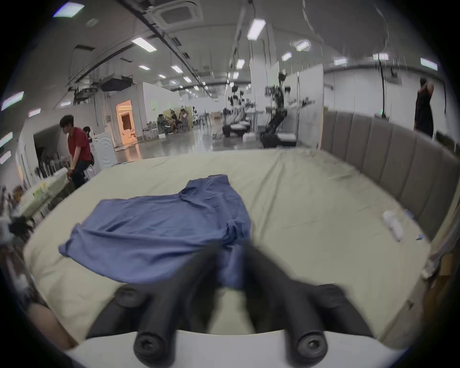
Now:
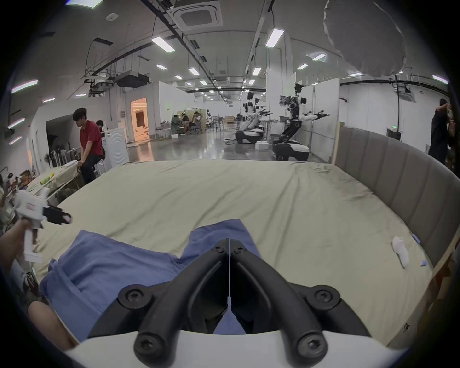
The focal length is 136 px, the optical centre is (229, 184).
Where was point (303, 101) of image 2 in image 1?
[287, 90]
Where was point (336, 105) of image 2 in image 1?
[320, 91]
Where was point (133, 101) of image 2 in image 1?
[118, 105]
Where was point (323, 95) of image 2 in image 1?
[308, 83]
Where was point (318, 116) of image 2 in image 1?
[303, 103]
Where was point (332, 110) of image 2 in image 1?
[317, 97]
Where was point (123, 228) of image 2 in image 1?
[115, 225]
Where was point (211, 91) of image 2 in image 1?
[196, 88]
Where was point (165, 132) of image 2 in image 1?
[152, 132]
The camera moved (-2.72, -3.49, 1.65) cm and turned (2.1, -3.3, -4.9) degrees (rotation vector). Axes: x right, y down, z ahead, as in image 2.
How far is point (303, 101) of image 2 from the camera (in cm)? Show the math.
In image 1: (287, 90)
Lens distortion: too large to triangulate
Depth ≈ 181.1 cm
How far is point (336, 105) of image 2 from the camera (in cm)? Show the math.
In image 1: (320, 91)
Lens distortion: too large to triangulate
Depth ≈ 173.3 cm
